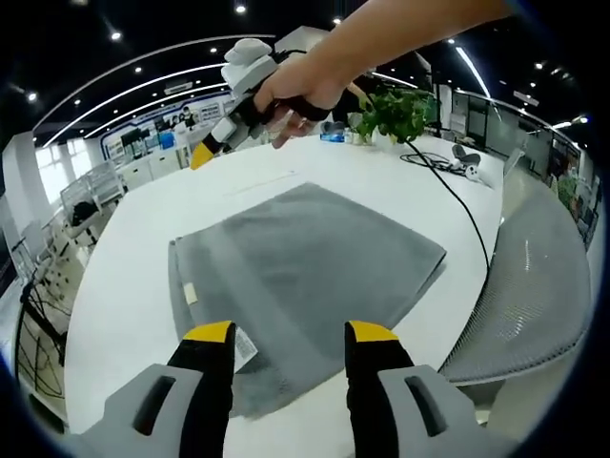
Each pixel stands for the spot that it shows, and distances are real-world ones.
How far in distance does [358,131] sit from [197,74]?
6.000m

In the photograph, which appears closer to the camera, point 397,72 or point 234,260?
point 234,260

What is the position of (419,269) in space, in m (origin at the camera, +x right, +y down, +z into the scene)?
(0.170, 0.054, 0.248)

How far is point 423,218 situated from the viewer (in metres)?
0.364

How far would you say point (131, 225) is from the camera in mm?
463

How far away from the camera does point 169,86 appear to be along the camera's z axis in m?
3.818

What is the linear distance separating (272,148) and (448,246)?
0.985m

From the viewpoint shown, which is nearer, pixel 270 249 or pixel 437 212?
pixel 270 249

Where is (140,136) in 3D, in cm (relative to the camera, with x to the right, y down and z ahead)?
(-470.7, -277.8, 403.2)

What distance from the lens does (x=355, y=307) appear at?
224 mm

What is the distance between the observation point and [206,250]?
13.32 inches

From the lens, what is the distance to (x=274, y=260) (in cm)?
30.7

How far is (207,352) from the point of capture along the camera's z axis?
7.1cm

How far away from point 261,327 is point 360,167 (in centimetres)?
60.1

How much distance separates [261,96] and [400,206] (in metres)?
0.357

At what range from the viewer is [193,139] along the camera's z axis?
7.578ft

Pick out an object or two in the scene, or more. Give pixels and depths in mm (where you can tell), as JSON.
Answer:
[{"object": "white tabletop", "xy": [133, 286], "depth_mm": 263}, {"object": "small white label", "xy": [244, 346], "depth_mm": 157}, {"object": "black cable", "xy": [457, 200]}, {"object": "grey mesh chair", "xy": [534, 296]}, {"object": "towel", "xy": [305, 277], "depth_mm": 273}, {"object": "green potted plant", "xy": [395, 113], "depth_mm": 689}]

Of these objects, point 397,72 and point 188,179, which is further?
point 397,72
